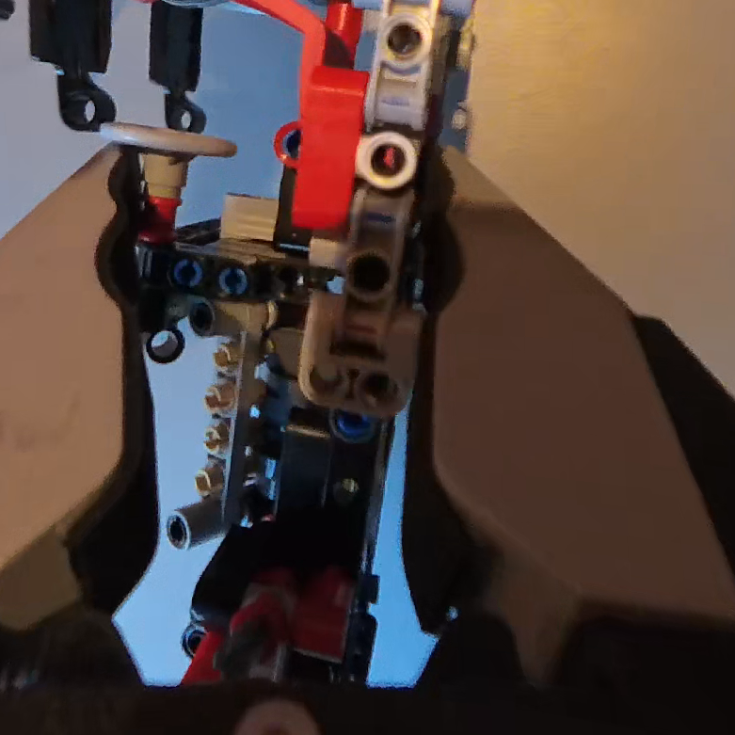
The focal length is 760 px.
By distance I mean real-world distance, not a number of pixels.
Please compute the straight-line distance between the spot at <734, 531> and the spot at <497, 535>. 2.1 cm
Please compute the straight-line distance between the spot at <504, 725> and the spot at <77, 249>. 7.4 cm
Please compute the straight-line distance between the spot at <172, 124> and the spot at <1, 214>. 12.1 cm
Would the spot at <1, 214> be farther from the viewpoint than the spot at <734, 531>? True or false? true
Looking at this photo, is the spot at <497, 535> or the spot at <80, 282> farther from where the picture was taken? the spot at <80, 282>
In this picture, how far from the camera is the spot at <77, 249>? 9.8 cm
